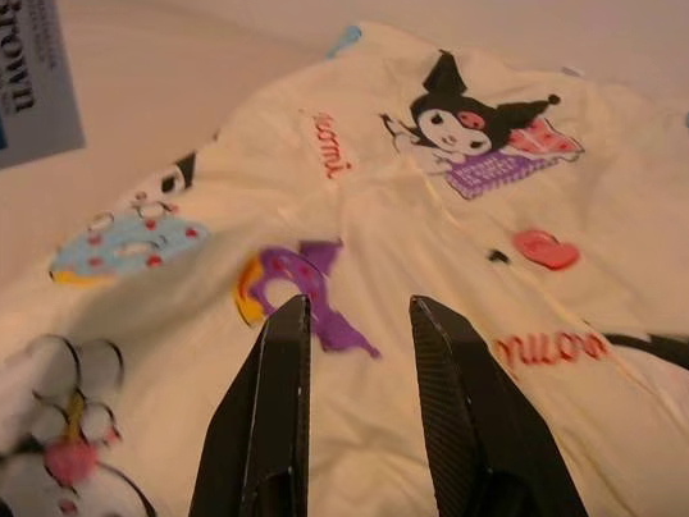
Measured in 3D, the distance from the spot at (337, 431) to the spot at (136, 509) is 13cm.
From the viewpoint of this photo, the spot at (136, 509) is 32cm away.
The spot at (389, 366) and the spot at (619, 449) are 16cm apart.
The depth of the spot at (337, 431) exceeds that of the spot at (279, 374) by 28cm.
The real-world distance between the spot at (41, 380) and the spot at (204, 329) is approximately 11cm.
The spot at (204, 329) sits 38cm from the camera.
The spot at (41, 380) has a depth from the camera of 32cm.
The range from the camera to the spot at (389, 366) is 39cm.
